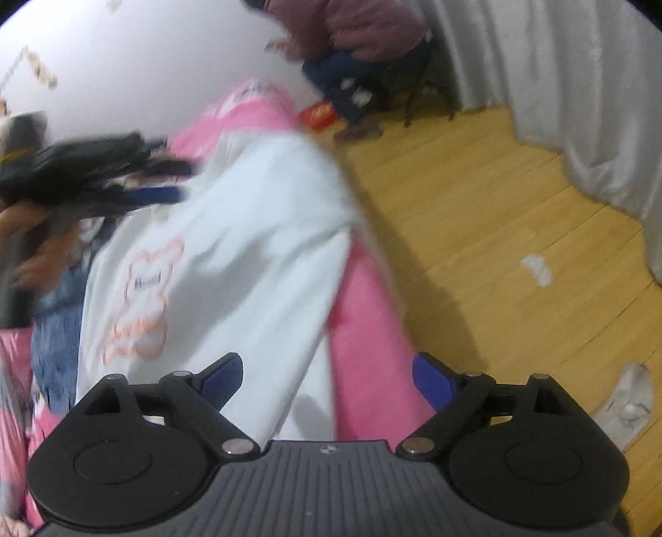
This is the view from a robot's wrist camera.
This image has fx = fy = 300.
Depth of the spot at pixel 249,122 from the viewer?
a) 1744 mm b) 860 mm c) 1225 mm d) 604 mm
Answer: d
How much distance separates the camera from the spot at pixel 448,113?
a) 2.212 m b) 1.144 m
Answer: b
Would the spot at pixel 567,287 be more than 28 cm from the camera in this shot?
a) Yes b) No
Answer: a
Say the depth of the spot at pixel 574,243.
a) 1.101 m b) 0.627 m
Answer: b
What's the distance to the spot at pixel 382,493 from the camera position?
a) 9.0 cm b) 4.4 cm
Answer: b
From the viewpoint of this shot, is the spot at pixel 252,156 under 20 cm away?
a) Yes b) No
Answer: b
